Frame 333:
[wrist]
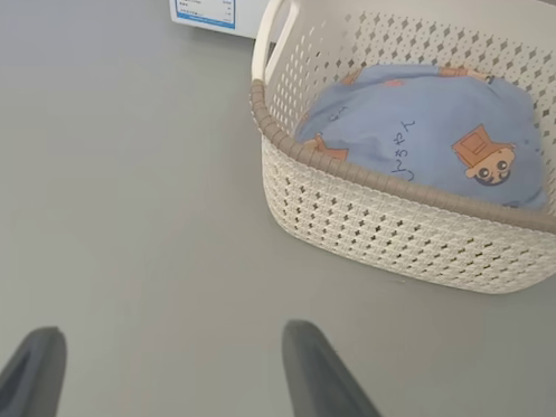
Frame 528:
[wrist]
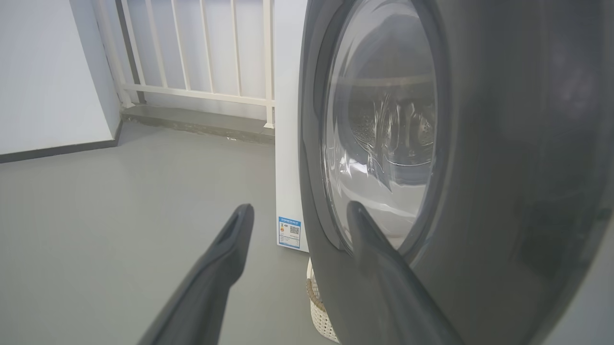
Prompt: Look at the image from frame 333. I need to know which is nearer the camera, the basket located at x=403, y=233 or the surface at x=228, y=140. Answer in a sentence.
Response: The nearer to the camera, of the basket located at x=403, y=233 and the surface at x=228, y=140, is the basket located at x=403, y=233.

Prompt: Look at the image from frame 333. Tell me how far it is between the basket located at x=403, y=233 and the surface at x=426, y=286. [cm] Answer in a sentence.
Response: The real-world distance between the basket located at x=403, y=233 and the surface at x=426, y=286 is approximately 9.4 centimeters.

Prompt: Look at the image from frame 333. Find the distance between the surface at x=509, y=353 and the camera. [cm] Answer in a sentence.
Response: The camera is separated from the surface at x=509, y=353 by 45.3 centimeters.

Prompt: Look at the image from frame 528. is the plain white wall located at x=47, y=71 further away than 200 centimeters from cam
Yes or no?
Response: no

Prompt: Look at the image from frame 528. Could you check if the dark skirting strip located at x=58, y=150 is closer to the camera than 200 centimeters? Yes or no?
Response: yes

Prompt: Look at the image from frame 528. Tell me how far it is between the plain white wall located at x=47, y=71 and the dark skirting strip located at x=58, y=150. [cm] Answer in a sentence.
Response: Going straight from the plain white wall located at x=47, y=71 to the dark skirting strip located at x=58, y=150 covers 36.8 centimeters.

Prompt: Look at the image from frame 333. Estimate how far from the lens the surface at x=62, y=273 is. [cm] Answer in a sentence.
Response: The depth of the surface at x=62, y=273 is 45.3 centimeters.

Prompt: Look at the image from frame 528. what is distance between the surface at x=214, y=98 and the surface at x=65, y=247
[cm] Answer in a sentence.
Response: In the real scene, the surface at x=214, y=98 and the surface at x=65, y=247 are separated by 99.7 centimeters, point to point.

